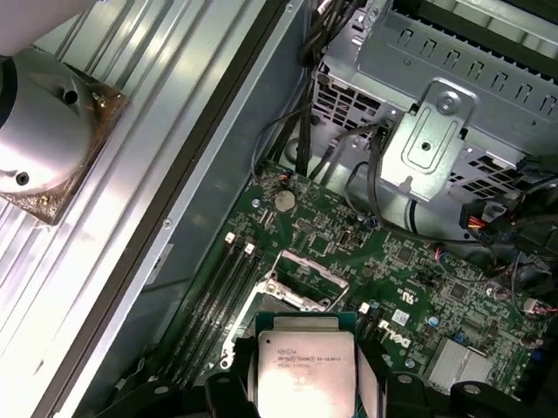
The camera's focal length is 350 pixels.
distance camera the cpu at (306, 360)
That's 0.145m.
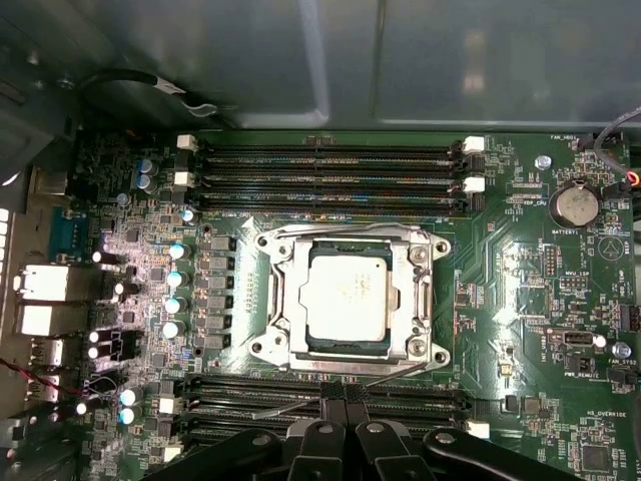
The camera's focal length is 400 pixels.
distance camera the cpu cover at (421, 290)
That's 0.199m.
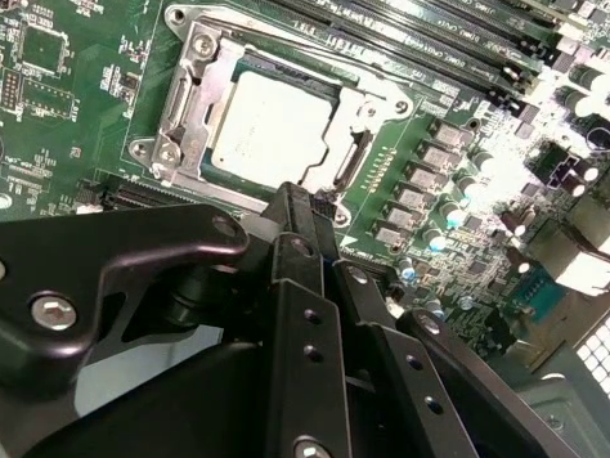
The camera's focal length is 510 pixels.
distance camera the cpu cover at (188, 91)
That's 0.195m.
